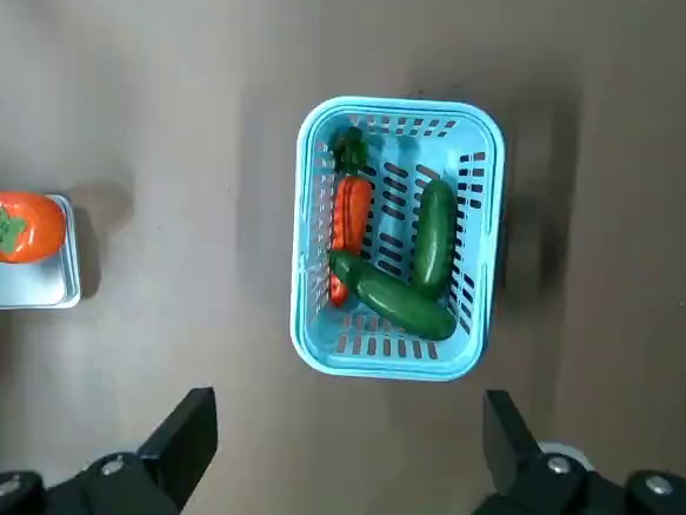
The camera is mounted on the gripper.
The gripper's vertical error to the red carrot-like vegetable @ (354, 190), expressed in its own frame, is 2.4 inches up.
The forward distance from the fingertips along the gripper's pointing direction to the red carrot-like vegetable @ (354, 190) is 15.9 inches.
